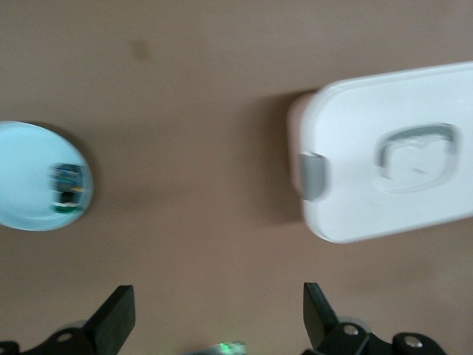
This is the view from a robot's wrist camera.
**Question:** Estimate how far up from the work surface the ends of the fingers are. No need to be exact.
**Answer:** 37 centimetres

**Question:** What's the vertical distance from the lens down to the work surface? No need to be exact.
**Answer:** 50 centimetres

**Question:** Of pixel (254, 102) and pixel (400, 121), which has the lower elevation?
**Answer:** pixel (254, 102)

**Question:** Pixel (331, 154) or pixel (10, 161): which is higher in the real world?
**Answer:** pixel (331, 154)

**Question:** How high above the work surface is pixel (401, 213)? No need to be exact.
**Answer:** 15 centimetres

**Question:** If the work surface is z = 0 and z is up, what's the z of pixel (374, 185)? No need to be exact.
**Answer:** 15 centimetres

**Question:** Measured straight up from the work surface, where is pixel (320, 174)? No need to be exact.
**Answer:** 15 centimetres

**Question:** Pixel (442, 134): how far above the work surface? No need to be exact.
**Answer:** 15 centimetres

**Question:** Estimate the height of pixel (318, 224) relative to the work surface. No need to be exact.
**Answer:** 15 centimetres

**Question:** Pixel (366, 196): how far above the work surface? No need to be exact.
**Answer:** 15 centimetres

